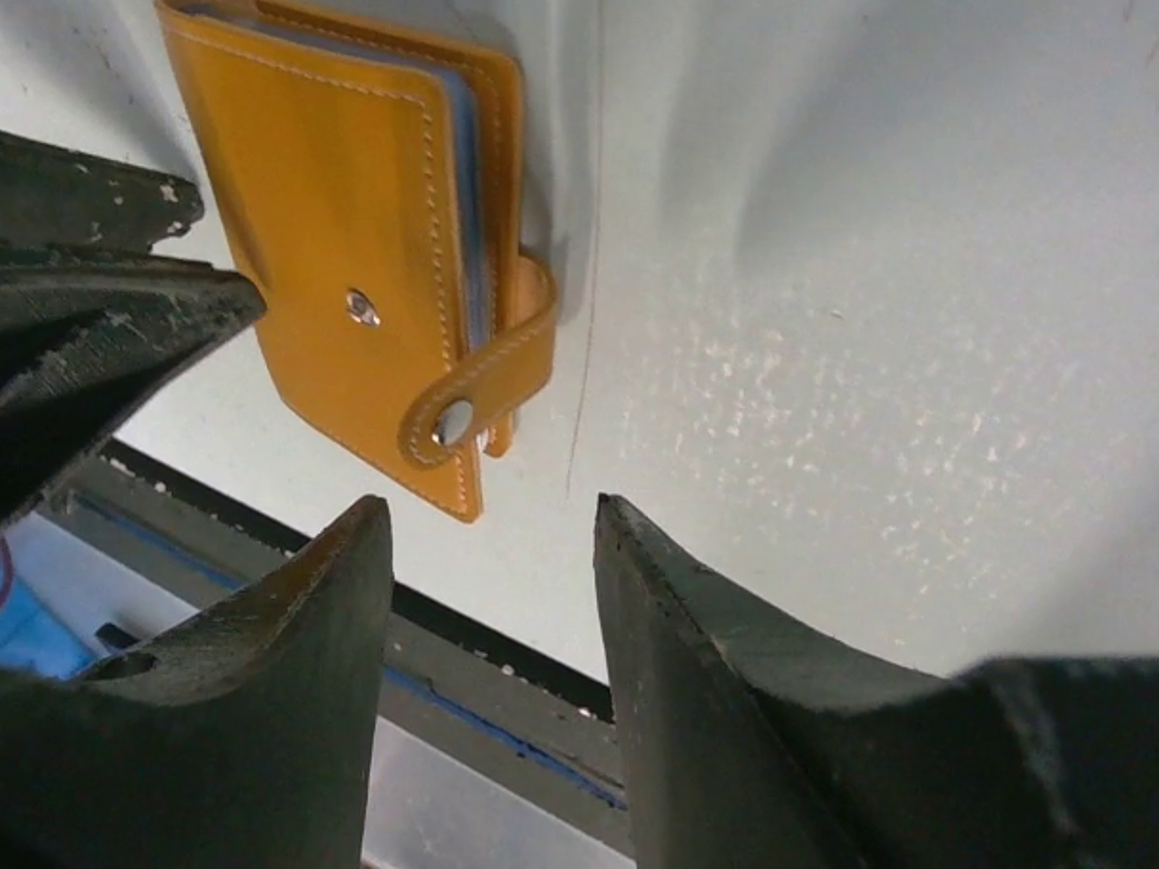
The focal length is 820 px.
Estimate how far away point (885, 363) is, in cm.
14.3
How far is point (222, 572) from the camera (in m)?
0.401
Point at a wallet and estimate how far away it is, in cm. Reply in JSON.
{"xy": [355, 115], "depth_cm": 13.4}
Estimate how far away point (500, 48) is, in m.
0.141
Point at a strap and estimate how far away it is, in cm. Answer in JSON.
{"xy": [502, 374], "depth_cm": 15.7}
